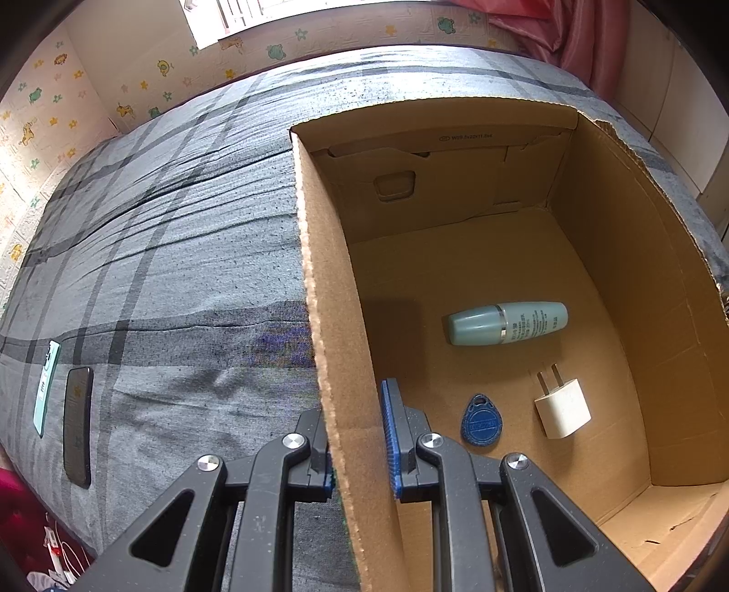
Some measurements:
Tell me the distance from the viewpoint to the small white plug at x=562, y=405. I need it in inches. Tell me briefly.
5.1 inches.

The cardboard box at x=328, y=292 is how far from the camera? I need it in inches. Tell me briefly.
Roughly 3.7 inches.

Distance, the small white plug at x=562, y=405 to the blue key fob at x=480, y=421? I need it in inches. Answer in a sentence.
That's roughly 2.1 inches.

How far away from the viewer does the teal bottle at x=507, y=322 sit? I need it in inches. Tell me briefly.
Somewhere near 6.1 inches.

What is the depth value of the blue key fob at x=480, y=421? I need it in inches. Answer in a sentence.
The blue key fob at x=480, y=421 sits about 6.1 inches away.

